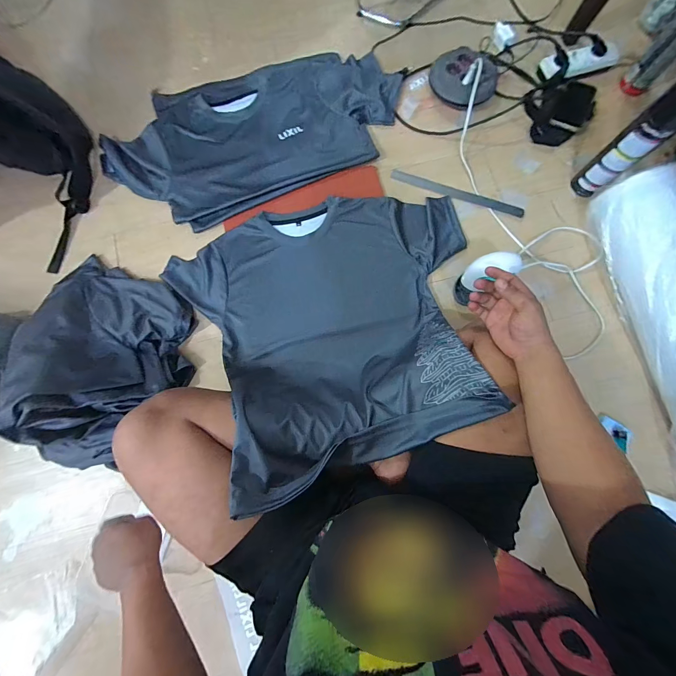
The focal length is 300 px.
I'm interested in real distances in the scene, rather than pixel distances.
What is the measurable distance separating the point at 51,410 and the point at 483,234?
0.899 metres

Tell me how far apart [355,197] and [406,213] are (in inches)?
4.94

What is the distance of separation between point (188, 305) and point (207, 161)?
0.369 meters

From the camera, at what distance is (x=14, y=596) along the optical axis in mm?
553

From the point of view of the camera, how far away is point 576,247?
27.64 inches

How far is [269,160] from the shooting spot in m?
0.747

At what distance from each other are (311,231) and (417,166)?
311mm

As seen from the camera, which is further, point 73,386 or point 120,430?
point 73,386

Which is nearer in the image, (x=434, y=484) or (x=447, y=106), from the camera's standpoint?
(x=434, y=484)

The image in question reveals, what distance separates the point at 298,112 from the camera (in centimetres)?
75.0

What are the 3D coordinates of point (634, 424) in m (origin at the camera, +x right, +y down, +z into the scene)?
(0.658, 0.193, 0.663)

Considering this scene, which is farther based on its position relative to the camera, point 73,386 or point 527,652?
point 73,386

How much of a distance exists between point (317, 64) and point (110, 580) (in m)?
1.142

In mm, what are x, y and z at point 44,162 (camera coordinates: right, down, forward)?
(-636, -381, 648)

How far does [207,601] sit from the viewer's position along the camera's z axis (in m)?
0.545

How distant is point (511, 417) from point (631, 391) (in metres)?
0.427

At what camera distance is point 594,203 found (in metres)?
0.660

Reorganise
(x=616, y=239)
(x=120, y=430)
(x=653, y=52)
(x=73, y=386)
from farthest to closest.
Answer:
(x=653, y=52) > (x=616, y=239) > (x=73, y=386) > (x=120, y=430)

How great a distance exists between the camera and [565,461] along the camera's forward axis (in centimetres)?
37.9

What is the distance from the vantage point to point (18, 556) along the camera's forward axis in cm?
57.5

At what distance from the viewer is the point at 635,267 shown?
60.8 centimetres

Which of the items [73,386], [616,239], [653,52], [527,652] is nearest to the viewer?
[527,652]

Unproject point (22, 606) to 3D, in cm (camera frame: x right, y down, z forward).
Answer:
(-57.5, 48.9, 54.4)
